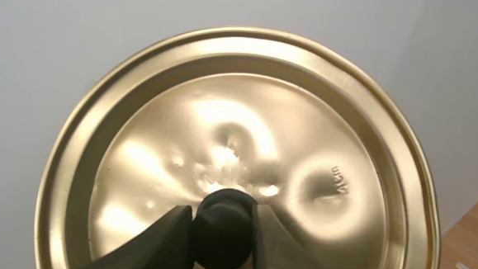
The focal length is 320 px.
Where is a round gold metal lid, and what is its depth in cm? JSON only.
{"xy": [257, 111], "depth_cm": 14.5}
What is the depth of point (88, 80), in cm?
30.3
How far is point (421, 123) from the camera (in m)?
0.53
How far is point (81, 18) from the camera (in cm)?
28.3
